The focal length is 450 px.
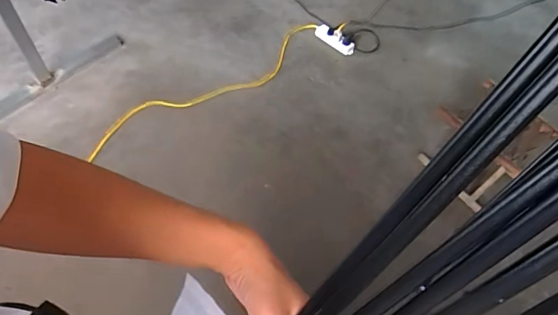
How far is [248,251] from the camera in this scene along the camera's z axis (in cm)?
34.1

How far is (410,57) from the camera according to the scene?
2101mm

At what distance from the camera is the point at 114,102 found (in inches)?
68.17

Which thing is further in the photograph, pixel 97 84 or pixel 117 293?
pixel 97 84

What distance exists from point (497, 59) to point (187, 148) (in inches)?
55.21

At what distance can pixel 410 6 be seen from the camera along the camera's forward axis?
182.5 cm

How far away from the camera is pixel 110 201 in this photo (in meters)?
0.328

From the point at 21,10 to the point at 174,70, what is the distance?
0.668 metres

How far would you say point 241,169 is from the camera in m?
1.611

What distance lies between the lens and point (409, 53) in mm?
2093

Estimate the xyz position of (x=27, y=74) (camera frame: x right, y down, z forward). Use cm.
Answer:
(-94.5, -31.1, 169.0)

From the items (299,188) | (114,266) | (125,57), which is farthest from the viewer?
(125,57)

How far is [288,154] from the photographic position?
161.6 centimetres

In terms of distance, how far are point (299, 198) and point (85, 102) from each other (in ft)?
2.949

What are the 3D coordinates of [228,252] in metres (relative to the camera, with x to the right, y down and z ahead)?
(-0.038, 0.072, 0.343)

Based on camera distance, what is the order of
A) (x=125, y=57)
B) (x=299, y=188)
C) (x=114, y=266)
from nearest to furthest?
(x=114, y=266) < (x=299, y=188) < (x=125, y=57)

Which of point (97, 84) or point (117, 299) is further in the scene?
point (97, 84)

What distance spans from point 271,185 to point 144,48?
0.801m

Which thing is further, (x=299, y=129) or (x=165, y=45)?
(x=165, y=45)

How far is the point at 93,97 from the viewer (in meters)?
1.728

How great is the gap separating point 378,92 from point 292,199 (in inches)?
22.78

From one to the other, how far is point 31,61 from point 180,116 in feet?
1.818

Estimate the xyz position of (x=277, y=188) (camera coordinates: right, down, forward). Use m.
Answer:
(-0.004, 0.111, 1.596)
